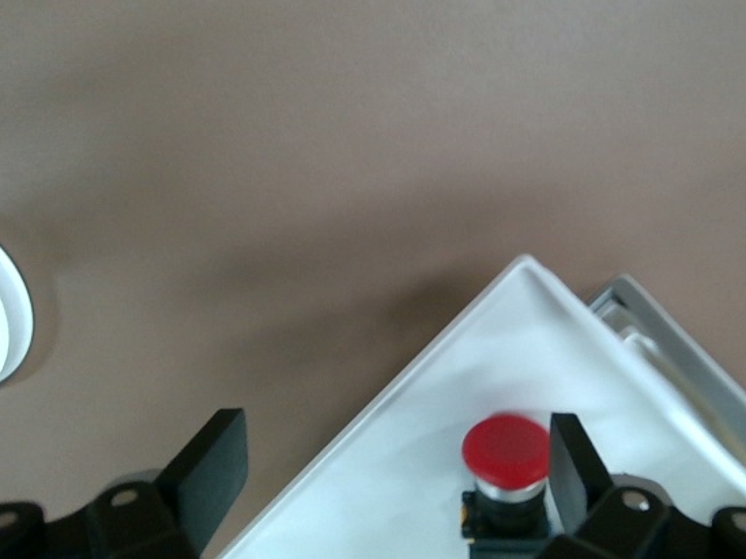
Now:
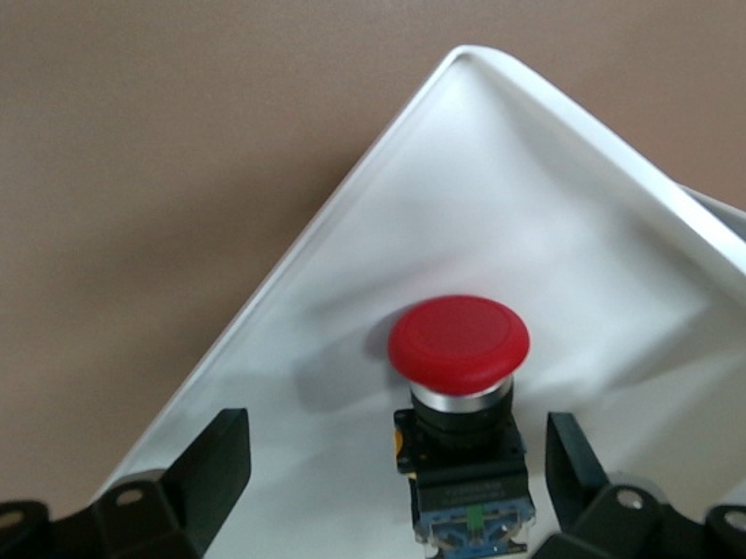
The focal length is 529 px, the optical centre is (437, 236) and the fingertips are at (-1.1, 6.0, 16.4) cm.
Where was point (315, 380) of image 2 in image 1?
[410, 460]
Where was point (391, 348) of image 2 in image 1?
[463, 448]
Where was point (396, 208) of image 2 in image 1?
[474, 354]
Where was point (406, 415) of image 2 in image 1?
[470, 496]
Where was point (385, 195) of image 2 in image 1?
[467, 346]
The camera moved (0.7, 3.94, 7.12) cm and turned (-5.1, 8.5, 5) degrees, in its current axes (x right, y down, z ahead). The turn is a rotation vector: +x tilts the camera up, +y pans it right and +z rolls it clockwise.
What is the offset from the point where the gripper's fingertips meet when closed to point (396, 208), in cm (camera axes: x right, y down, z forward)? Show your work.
Same point in image 1: (474, 354)
Lens distortion: small
Corrected for the turn = (474, 354) rotated by (5.1, -8.5, -5) degrees = (403, 305)
Parallax in y = 305 - 208 = 97 px
Pixels from centre = 305 - 236 = 69 px
Depth = (focal length * move down - pixels from centre * move ahead) / parallax = (529 * 3.94 - 69 * 7.12) / 97 = (2084.26 - 491.28) / 97 = 1592.98 / 97 = 16.4 cm
Right of the camera = (x - centre x) * depth / focal length = (396 - 437) * 16.4 / 529 = -1.3 cm
Down from the camera = (y - centre y) * depth / focal length = (208 - 236) * 16.4 / 529 = -0.9 cm
From the fingertips = (right, down, depth) - fingertips = (-1.3, -0.9, 16.4) - (-1.1, 6.0, 16.4) = (-0.2, -6.9, 0.0) cm
Would the fingertips close on that exact spot? no
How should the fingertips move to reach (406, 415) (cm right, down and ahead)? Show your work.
Same point in image 1: (470, 496)
Lens distortion: too large to triangulate
Depth by eye ≈ 18.9 cm
Right of the camera = (x - centre x) * depth / focal length = (406 - 437) * 18.9 / 529 = -1.1 cm
Down from the camera = (y - centre y) * depth / focal length = (415 - 236) * 18.9 / 529 = 6.4 cm
From the fingertips = (right, down, depth) - fingertips = (-1.1, 6.4, 18.9) - (-1.1, 6.0, 16.4) = (0.0, 0.4, 2.5) cm
Would the fingertips close on that exact spot? no
